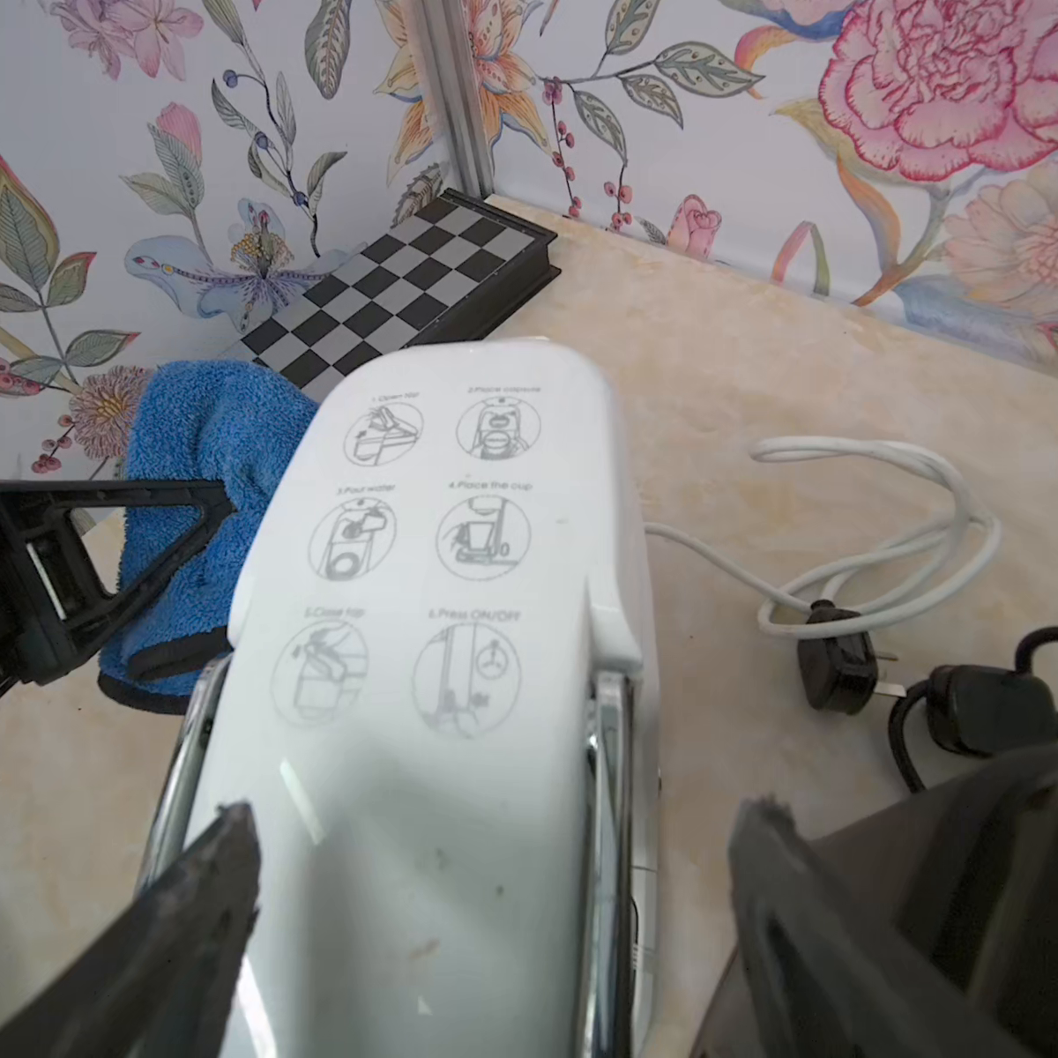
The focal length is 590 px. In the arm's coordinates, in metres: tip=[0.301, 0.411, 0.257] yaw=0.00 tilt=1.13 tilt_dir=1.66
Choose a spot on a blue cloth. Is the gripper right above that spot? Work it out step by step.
Blue cloth: at (197, 439)
Spot straight below the gripper: (507, 855)
Offset right in the image: about -0.128 m
Offset up in the image: about 0.143 m
Image right, in the arm's axes = (cos(yaw), sin(yaw)) = (cos(0.00), sin(0.00)) = (1.000, 0.000)
Image up, in the arm's axes = (-sin(yaw), cos(yaw)) = (0.000, 1.000)
Move = offset right * image right + offset up * image up = -0.128 * (1.000, 0.000) + 0.143 * (0.000, 1.000) = (-0.128, 0.143) m
New position = tip + move = (0.301, 0.411) + (-0.128, 0.143) = (0.173, 0.554) m
Length of the move = sqrt((-0.128)^2 + 0.143^2) = 0.192 m
Lined up (within 0.02 m)? 0.192 >= 0.02, so no
